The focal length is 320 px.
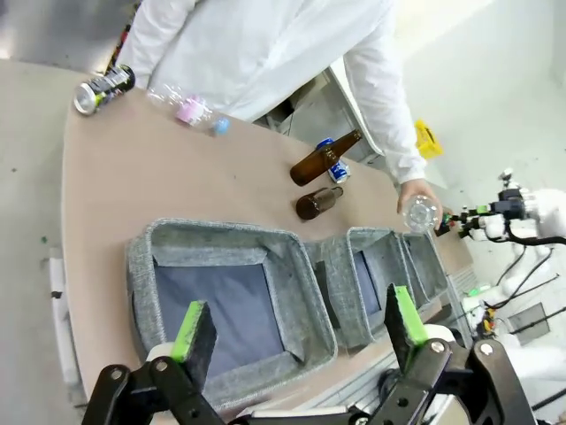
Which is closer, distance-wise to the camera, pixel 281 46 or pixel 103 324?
pixel 103 324

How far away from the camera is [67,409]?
779 mm

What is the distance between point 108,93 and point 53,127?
115.5 cm

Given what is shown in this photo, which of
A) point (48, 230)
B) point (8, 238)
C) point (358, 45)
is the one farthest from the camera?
point (48, 230)

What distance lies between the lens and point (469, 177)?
120.50 inches

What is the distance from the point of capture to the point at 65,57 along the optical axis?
1.38 metres

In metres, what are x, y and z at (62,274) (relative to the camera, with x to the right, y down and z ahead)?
(-0.830, 0.213, 0.992)

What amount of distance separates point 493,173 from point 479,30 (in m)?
1.73

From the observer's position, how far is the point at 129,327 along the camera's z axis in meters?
0.34

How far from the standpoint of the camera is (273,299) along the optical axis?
526mm

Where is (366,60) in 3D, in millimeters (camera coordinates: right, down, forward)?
(188, -354, 652)

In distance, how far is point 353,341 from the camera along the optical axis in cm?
54.3

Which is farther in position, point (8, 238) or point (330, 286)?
point (8, 238)

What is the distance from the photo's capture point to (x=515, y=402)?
6.0 centimetres

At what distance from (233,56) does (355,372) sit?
0.68 meters

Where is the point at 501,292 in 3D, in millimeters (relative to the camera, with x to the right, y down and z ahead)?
(1306, 450, 1573)

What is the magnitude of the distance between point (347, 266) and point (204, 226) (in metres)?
0.27

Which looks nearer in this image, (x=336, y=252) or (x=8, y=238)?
(x=336, y=252)

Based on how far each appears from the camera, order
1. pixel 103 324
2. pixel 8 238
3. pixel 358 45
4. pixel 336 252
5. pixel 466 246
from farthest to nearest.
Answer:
pixel 466 246 → pixel 8 238 → pixel 358 45 → pixel 336 252 → pixel 103 324

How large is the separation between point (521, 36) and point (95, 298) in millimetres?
2823

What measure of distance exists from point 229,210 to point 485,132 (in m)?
3.30

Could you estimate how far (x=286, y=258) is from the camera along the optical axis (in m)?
0.55

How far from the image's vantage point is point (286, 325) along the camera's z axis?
0.52 meters
